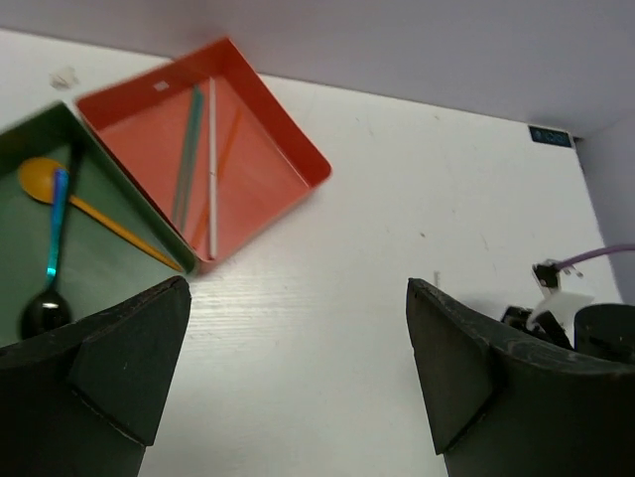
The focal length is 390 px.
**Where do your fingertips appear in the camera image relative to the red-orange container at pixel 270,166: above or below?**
below

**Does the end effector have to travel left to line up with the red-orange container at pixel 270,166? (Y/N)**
Y

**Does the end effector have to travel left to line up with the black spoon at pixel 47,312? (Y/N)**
Y

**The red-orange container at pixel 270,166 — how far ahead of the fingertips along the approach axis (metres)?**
0.294 metres

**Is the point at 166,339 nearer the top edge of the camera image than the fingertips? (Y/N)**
N

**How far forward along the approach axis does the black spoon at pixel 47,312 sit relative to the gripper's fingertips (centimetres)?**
8.7 centimetres

